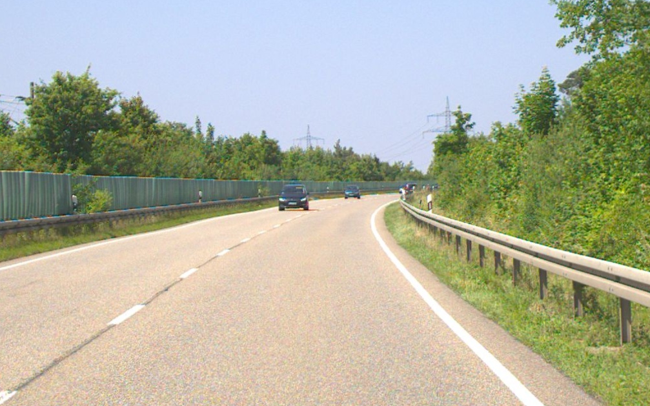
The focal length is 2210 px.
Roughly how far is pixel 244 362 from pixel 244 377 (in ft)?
5.13

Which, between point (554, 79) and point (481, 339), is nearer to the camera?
point (481, 339)

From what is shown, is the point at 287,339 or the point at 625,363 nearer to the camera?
the point at 625,363

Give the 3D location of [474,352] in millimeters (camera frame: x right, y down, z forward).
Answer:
(1357, 1349, 20136)

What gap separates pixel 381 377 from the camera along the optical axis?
17.8 m

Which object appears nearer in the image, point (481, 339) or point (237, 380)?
point (237, 380)

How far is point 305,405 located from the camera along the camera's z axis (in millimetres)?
15515

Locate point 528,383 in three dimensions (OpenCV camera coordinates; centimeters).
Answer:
(158, 140, 1720)

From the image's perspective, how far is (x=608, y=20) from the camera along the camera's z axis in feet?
120

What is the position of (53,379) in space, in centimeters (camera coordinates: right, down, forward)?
(-214, 138, 1738)

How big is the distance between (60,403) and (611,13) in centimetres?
2200

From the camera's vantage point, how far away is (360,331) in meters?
23.1

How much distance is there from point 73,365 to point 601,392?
191 inches

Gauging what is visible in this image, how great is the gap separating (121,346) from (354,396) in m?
5.06

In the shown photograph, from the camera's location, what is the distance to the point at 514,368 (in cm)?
1867

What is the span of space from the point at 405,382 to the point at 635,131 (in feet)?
87.4

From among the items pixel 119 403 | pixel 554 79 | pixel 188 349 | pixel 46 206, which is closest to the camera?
pixel 119 403

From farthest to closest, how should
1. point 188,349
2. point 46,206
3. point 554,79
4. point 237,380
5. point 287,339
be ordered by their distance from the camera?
point 554,79 → point 46,206 → point 287,339 → point 188,349 → point 237,380

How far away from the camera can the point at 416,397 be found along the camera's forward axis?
1624 cm

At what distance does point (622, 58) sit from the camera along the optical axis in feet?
127

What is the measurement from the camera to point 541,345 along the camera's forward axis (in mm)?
20990

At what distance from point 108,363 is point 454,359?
3074 millimetres

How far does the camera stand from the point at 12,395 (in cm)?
1610
